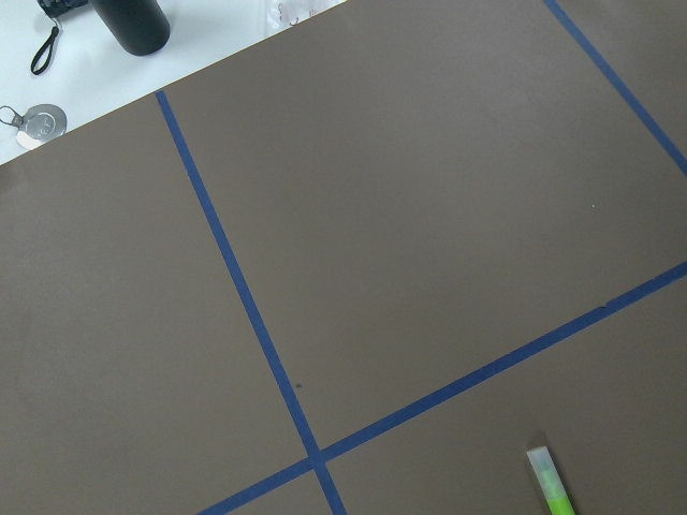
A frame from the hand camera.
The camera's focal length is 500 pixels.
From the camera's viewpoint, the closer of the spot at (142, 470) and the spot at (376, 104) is the spot at (142, 470).
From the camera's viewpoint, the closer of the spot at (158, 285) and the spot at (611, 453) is the spot at (611, 453).
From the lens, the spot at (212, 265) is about 46 cm away.
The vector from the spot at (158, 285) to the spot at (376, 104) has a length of 27 cm.
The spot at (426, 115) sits 49 cm from the camera.
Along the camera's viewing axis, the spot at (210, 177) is 49 cm out.
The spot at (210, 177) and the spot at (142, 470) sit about 27 cm from each other.
